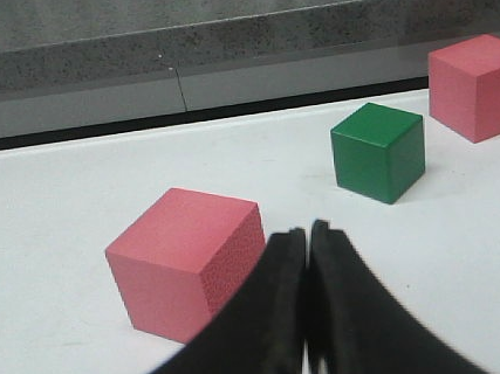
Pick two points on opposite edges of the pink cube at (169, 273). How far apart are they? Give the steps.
Physical size ~ 9.2 cm
Opposite edges: (127, 313), (247, 201)
Size in the image = sqrt((247 - 127)**2 + (313 - 201)**2) = 164 px
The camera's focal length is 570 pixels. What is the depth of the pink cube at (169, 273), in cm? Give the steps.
Distance = focal length * physical size / size in the image = 570 * 9.2 / 164 = 32.0 cm
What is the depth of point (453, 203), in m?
0.394
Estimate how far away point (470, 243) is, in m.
0.358
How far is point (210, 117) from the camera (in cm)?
56.1
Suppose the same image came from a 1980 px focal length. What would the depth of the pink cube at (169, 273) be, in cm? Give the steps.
Distance = focal length * physical size / size in the image = 1980 * 9.2 / 164 = 111.1 cm
